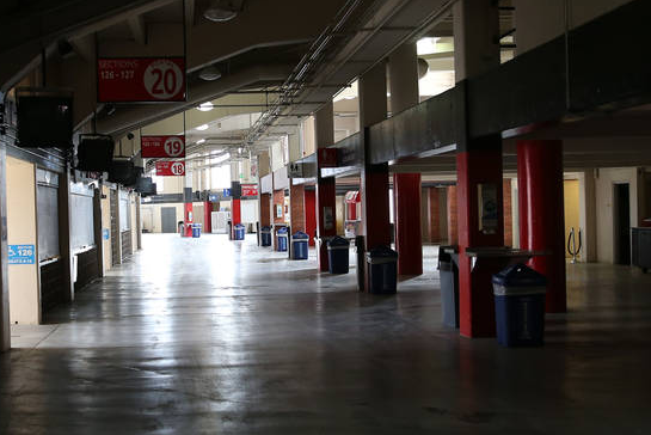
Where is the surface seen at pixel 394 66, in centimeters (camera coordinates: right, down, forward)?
(129, -292, 1578)

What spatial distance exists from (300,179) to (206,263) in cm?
446

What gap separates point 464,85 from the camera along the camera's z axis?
10250 millimetres

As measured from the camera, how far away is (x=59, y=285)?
47.2 ft

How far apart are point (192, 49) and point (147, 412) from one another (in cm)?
836

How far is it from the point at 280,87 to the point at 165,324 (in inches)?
407

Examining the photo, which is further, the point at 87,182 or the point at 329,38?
the point at 87,182

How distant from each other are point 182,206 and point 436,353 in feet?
182

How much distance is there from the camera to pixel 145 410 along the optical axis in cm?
663

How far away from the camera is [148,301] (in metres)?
15.0

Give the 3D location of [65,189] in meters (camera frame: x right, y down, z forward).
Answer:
(-4.93, -0.53, 14.62)

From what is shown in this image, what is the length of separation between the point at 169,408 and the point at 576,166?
51.0ft

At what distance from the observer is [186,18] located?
1292cm

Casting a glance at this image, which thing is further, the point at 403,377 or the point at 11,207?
the point at 11,207

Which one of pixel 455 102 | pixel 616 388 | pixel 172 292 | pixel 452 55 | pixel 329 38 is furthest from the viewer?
pixel 452 55

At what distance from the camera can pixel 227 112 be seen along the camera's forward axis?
1131 inches

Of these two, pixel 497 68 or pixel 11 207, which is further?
pixel 11 207

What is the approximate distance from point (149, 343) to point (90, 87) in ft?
17.9

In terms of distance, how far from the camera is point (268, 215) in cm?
4449

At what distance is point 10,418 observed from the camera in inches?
247

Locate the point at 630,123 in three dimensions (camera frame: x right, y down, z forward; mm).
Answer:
(3539, -1101, 9934)

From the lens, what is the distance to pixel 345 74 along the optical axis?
55.0 feet

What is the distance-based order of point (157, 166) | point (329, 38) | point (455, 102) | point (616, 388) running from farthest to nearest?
point (157, 166)
point (329, 38)
point (455, 102)
point (616, 388)
